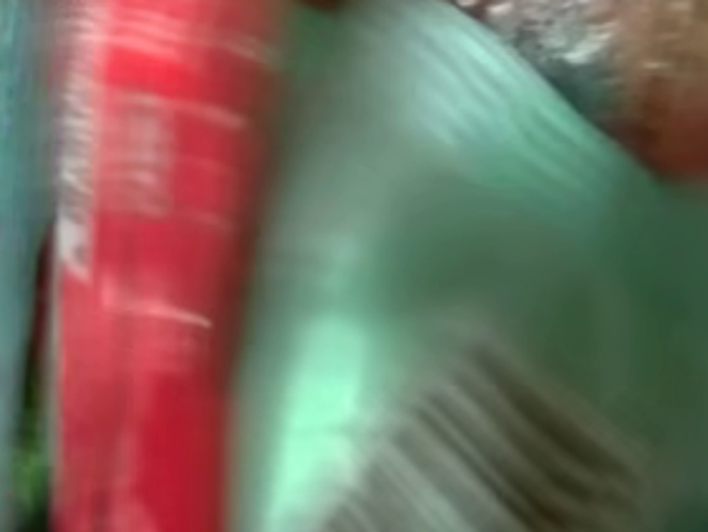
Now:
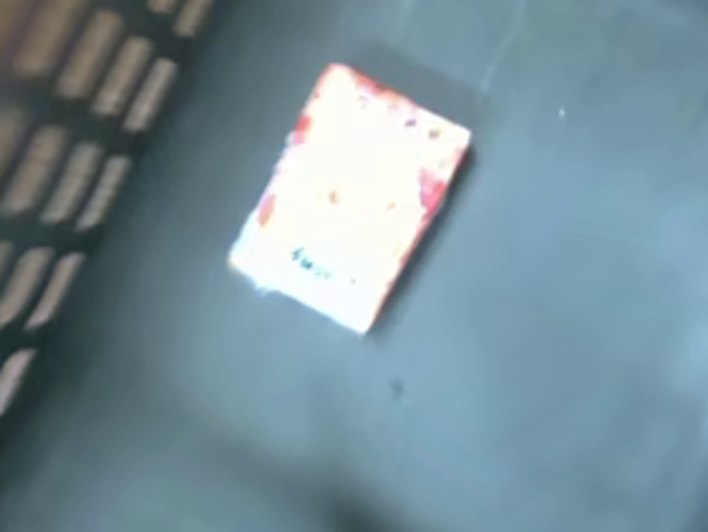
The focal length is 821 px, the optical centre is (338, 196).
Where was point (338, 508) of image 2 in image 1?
out of view
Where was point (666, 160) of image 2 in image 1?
out of view
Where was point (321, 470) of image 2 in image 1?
out of view
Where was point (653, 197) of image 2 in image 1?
out of view
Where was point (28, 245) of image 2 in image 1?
out of view
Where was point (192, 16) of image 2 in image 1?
out of view
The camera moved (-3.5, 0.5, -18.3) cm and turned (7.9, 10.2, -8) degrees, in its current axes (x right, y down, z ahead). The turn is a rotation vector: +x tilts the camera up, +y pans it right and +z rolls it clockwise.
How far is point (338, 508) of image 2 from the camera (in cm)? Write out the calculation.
Same point in image 1: out of view, so can't triangulate
Depth by eye: about 28.4 cm
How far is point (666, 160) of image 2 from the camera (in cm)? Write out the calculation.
Same point in image 1: out of view, so can't triangulate
Depth by eye: about 28.3 cm
